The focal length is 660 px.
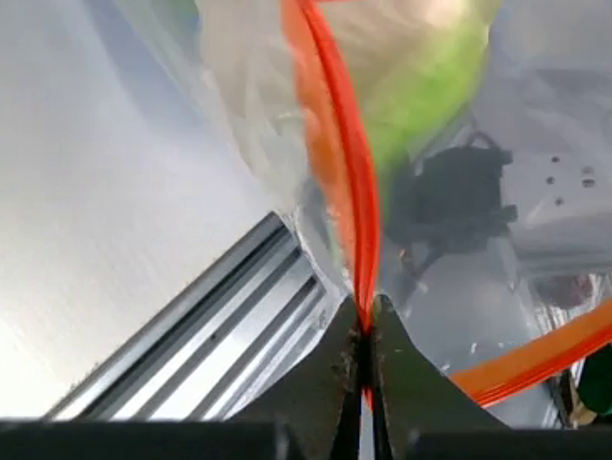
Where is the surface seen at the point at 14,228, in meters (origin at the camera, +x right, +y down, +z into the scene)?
(-0.156, -0.002, 0.363)

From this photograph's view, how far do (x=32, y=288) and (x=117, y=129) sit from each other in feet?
0.375

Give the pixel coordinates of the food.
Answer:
(367, 22)

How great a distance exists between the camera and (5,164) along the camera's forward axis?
0.364 m

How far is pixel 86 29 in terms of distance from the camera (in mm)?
413

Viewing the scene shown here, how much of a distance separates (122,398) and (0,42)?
0.705 ft

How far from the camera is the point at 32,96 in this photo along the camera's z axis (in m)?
0.380

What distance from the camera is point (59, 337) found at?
0.377 m

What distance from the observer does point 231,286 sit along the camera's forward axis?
0.483m

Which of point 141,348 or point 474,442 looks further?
point 141,348

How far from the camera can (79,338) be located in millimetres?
387

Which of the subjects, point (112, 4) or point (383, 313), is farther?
point (112, 4)

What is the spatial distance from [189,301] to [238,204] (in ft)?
0.286

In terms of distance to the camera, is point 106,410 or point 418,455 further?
point 106,410

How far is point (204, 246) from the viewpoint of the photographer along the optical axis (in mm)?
469

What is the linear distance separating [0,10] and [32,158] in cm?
8.2

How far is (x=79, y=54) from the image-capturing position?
407 mm

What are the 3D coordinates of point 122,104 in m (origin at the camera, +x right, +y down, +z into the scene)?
(-0.117, -0.081, 0.427)
